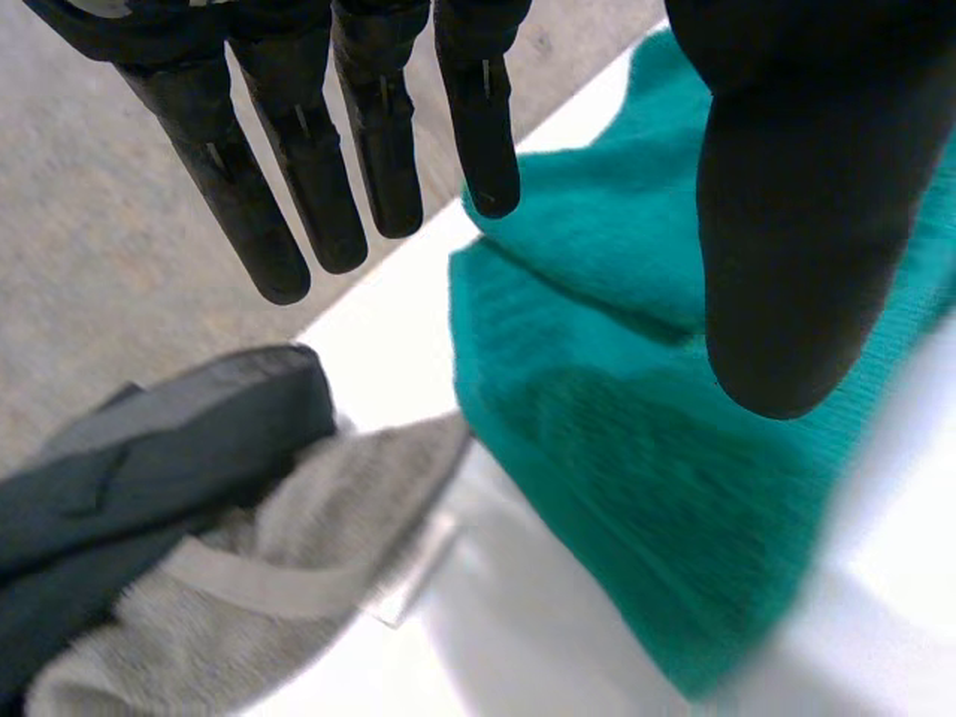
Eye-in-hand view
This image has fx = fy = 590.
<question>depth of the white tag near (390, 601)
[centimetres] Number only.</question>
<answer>20.9</answer>
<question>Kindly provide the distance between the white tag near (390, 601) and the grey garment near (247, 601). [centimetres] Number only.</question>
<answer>6.1</answer>
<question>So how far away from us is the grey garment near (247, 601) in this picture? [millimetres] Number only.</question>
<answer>226</answer>
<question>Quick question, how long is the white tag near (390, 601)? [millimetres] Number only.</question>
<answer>46</answer>
